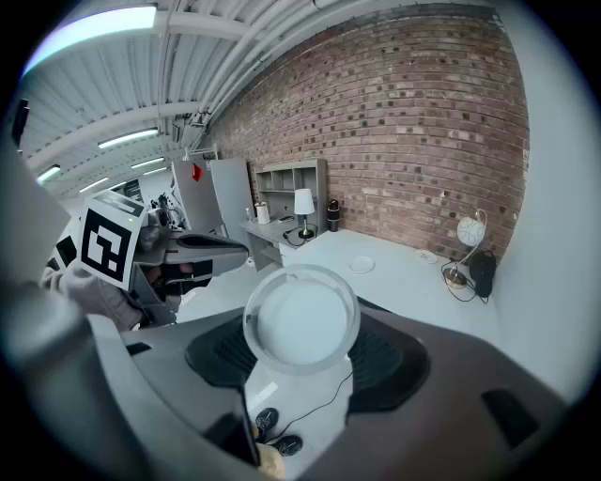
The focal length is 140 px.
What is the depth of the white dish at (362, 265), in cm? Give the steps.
Physical size ≈ 14.5 cm
Edges: (348, 264), (374, 264)
Size in pixels = 374 - 348 = 26 px
Depth = focal length · physical size / size in pixels = 140 · 14.5 / 26 = 78.1 cm
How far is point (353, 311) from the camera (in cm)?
6.8
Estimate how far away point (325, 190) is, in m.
1.140
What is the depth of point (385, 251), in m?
0.858
